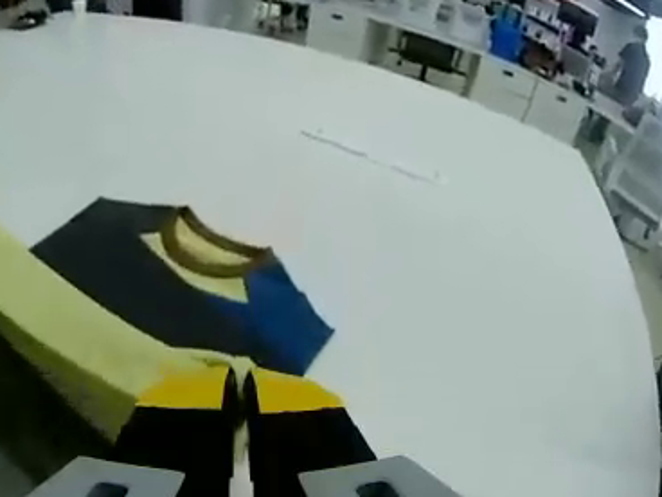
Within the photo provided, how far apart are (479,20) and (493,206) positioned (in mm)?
2058

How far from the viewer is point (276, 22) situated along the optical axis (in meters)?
3.503

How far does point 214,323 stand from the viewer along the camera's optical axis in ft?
1.148

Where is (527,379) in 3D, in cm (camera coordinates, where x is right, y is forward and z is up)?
(23.3, 38.0, -15.1)

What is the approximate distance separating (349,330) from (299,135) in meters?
0.405

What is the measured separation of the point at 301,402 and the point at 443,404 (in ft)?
0.970

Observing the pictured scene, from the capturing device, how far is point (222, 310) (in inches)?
14.23

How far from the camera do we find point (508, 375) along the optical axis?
1.243ft

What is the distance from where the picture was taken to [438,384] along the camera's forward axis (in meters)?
0.358

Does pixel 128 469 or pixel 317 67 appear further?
pixel 317 67

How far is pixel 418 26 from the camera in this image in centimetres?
211.8

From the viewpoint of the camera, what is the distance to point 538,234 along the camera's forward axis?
0.600 meters

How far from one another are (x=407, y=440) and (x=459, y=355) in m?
0.118

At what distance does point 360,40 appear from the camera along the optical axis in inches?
87.93

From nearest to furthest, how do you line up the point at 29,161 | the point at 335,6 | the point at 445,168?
the point at 29,161 → the point at 445,168 → the point at 335,6

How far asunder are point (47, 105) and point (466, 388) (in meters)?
0.866

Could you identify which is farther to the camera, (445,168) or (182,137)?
(445,168)

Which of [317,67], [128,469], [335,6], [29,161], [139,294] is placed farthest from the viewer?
[335,6]

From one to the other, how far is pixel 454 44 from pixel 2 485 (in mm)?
2594

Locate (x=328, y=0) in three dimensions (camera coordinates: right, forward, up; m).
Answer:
(0.064, 2.247, 1.687)

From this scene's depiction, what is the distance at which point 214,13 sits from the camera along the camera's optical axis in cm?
262.1

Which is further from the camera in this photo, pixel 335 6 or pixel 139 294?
pixel 335 6

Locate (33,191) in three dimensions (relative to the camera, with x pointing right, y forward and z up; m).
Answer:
(-0.408, 0.407, 0.071)
